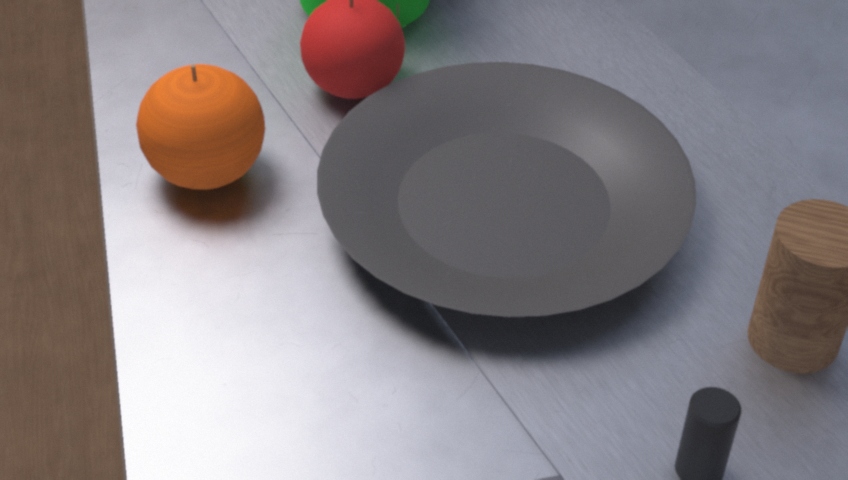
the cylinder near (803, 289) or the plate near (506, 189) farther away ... The plate
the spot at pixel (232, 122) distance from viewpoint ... 0.761 m
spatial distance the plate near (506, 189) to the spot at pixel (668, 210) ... 0.096 m
